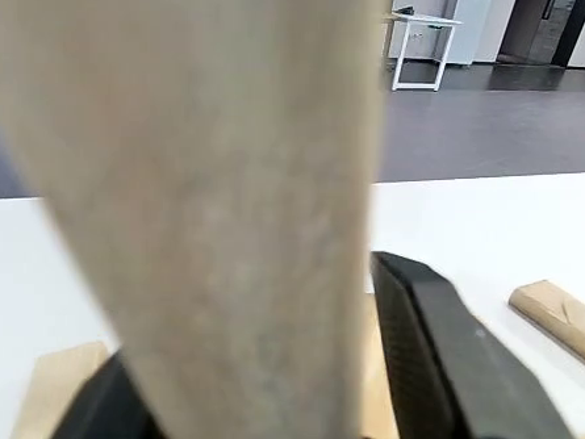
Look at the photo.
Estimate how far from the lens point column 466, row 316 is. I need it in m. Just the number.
0.066
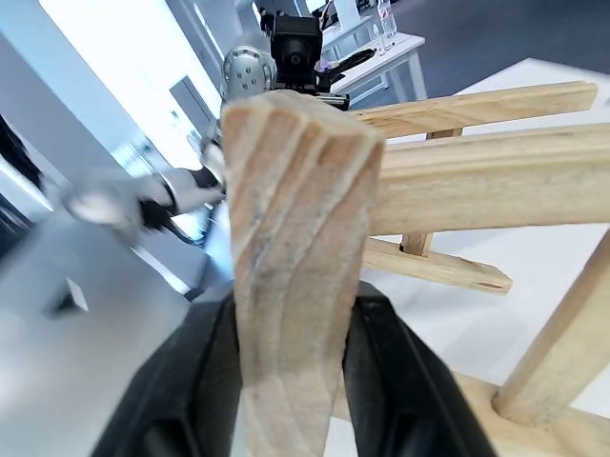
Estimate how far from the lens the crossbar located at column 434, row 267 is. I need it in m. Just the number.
0.262
